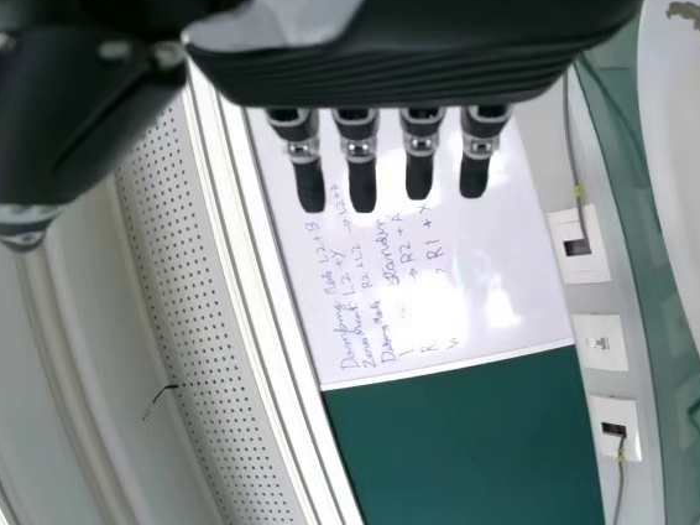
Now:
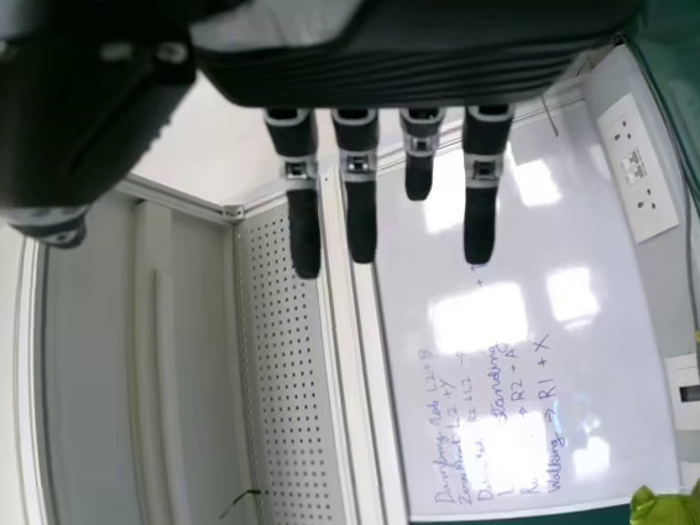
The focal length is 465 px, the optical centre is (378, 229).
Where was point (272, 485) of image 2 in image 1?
[188, 377]
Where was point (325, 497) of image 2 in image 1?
[239, 379]
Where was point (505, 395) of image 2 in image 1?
[394, 258]
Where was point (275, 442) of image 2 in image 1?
[182, 334]
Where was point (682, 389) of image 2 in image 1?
[566, 243]
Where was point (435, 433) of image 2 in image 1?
[333, 303]
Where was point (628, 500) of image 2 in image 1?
[524, 352]
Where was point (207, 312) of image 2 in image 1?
[92, 216]
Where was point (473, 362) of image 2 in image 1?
[360, 229]
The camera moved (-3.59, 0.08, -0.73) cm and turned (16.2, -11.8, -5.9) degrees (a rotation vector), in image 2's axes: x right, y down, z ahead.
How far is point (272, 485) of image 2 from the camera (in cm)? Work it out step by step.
Same point in image 1: (188, 377)
Lens distortion: too large to triangulate
Depth by eye: about 72.9 cm
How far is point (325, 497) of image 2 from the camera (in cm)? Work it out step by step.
Same point in image 1: (239, 379)
Lens distortion: too large to triangulate
Depth by eye: about 68.4 cm
